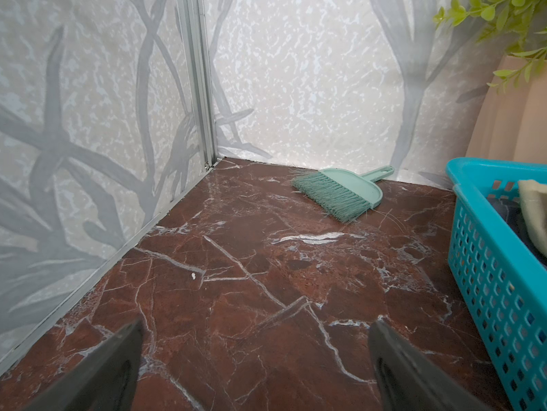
1. checking depth order, pixel column 434, row 143 or pixel column 85, row 81 nearer the camera?
Pixel column 85, row 81 sits closer.
2. What distance is there between pixel column 434, row 143 and pixel column 386, row 115 in inches?
Estimated: 3.7 inches.
3. More than 9.8 inches between the camera and pixel column 351, row 110?
yep
4. Let me know the depth of pixel column 386, row 115. Answer in inches.
Estimated at 16.8 inches.
5. For pixel column 88, row 157 and pixel column 213, row 75, which is farther from the camera?
Pixel column 213, row 75, I'd say.
6. Based on this photo, what's the distance between pixel column 213, row 75 and pixel column 85, row 81 in inches?
9.6 inches or so.
